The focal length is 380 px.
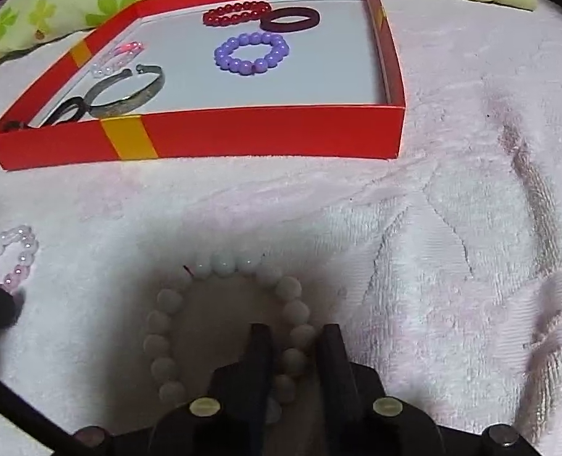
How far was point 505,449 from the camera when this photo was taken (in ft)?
0.193

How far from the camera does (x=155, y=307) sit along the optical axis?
0.460 feet

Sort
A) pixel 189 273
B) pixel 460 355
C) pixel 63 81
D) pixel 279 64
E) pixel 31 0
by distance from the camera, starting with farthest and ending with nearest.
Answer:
pixel 31 0
pixel 63 81
pixel 279 64
pixel 189 273
pixel 460 355

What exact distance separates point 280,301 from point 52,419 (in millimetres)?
105

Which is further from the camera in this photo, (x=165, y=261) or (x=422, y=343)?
(x=165, y=261)

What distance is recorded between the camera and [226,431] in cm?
7.4

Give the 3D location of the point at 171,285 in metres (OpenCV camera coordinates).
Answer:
(-0.044, 0.023, 0.146)

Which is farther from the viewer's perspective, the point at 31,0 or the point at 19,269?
the point at 31,0

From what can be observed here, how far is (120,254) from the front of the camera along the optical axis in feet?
0.520

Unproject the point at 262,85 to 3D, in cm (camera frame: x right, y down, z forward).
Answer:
(-1.2, -9.1, 22.9)

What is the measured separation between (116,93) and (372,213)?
21.0 centimetres

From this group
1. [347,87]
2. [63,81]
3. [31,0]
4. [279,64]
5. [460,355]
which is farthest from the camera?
[31,0]

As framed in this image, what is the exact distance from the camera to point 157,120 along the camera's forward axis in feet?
0.573

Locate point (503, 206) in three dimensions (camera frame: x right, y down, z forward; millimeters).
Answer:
(102, -10, 153)

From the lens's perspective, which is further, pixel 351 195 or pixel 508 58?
pixel 508 58

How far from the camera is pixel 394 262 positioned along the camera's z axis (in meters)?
0.140

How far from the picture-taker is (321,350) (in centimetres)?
10.7

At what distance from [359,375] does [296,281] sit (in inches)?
2.11

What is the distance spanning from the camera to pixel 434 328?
12.2 centimetres

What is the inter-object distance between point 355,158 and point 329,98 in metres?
0.053

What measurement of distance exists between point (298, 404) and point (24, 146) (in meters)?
0.220

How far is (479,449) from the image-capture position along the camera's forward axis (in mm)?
65

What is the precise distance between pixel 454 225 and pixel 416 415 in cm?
9.9
